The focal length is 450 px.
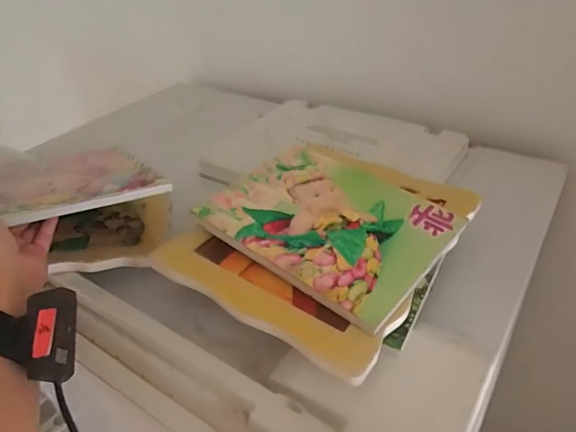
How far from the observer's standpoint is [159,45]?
2049 millimetres

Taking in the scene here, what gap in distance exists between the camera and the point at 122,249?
57.3 cm

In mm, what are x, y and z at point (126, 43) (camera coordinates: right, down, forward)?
(-709, -758, 1992)

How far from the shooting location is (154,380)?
441mm

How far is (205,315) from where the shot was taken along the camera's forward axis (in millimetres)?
509

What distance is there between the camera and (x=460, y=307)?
0.512m

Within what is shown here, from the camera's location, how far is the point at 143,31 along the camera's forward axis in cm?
200.2

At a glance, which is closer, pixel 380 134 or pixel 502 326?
pixel 502 326

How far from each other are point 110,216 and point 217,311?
0.806 feet

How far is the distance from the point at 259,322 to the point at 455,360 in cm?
18.3

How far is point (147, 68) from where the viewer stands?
2065 millimetres

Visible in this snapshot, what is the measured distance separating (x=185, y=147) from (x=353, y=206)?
0.448m

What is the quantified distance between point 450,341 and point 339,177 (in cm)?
24.2

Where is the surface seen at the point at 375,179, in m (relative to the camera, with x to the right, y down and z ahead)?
(0.112, -0.046, 0.580)

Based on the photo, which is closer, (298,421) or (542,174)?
(298,421)

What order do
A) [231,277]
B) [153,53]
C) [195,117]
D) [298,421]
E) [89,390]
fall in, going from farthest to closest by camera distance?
[153,53] → [195,117] → [89,390] → [231,277] → [298,421]

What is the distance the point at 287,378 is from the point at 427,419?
0.411ft

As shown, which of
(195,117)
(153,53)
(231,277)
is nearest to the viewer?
(231,277)

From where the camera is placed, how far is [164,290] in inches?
21.06

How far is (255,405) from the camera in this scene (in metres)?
0.394

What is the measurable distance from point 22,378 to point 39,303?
0.058 meters

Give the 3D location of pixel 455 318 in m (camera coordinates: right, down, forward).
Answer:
(0.184, 0.113, 0.500)

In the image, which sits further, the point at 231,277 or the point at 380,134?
the point at 380,134
